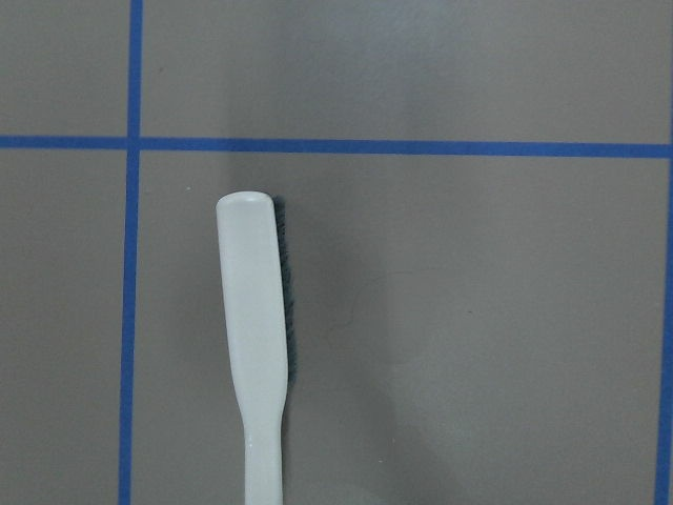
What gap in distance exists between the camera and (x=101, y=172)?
0.37m

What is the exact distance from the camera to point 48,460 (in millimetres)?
383

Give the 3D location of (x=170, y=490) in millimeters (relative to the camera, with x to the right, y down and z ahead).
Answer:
(-130, 187, 378)

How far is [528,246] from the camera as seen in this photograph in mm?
354

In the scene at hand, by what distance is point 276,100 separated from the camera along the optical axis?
363mm

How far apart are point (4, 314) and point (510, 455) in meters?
0.40

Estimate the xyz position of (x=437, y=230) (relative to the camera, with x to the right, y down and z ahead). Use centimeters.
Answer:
(7.4, -1.5, 35.8)

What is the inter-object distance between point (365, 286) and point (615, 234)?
0.603ft

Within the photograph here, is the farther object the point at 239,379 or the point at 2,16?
the point at 2,16

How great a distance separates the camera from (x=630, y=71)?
34.5cm

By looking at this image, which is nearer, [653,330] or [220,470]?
[653,330]

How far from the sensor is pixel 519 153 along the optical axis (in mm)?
352

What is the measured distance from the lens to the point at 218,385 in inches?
14.71

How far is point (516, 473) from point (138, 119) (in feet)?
1.28

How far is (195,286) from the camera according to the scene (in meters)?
0.37

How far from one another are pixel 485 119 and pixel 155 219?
0.846ft

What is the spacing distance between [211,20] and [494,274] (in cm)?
28.3

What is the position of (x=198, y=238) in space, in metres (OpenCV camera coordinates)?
(-0.106, -0.010, 0.371)

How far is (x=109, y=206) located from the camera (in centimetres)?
37.4
